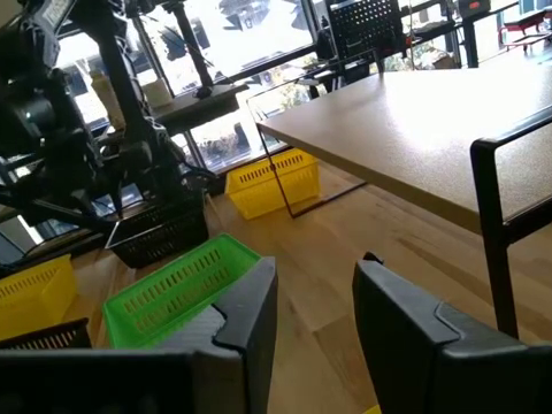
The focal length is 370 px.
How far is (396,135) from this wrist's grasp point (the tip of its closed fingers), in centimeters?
20.3

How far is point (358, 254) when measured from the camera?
1.377ft

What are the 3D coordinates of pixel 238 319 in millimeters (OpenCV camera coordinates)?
(-7, 20, 68)

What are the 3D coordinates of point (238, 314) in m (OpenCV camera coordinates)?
(-0.007, 0.020, 0.069)

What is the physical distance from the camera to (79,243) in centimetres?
72.8

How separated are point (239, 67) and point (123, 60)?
2612 mm

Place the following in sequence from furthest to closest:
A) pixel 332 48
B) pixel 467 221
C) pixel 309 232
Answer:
pixel 332 48 > pixel 309 232 > pixel 467 221

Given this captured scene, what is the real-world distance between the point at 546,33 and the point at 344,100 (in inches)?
135.68

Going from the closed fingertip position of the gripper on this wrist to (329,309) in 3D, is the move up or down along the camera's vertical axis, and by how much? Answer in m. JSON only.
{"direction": "down", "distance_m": 0.079}

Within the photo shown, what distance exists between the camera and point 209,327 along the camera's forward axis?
6.5cm

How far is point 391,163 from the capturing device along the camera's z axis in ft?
0.765

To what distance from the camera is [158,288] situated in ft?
1.347

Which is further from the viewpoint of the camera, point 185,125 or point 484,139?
point 185,125

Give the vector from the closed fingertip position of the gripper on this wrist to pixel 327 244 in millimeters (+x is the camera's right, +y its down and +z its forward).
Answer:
(51, 27, 349)

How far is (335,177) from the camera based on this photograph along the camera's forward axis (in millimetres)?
634

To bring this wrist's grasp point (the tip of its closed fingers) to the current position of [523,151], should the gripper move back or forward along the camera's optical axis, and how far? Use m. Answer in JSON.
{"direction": "forward", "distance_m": 0.078}

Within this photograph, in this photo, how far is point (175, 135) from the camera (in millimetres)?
1066

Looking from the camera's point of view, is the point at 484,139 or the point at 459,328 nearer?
the point at 459,328

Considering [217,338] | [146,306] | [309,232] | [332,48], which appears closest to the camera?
[217,338]

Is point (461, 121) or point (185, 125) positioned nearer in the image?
point (461, 121)

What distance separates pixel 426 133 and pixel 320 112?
19.5cm

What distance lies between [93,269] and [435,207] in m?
0.602

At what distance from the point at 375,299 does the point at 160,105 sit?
49.75 inches

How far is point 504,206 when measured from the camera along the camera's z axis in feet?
0.499

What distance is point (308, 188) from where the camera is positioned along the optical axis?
0.590 metres

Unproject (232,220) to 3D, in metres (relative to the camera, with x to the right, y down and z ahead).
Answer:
(-0.071, 0.022, 0.619)

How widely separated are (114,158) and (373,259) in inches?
15.57
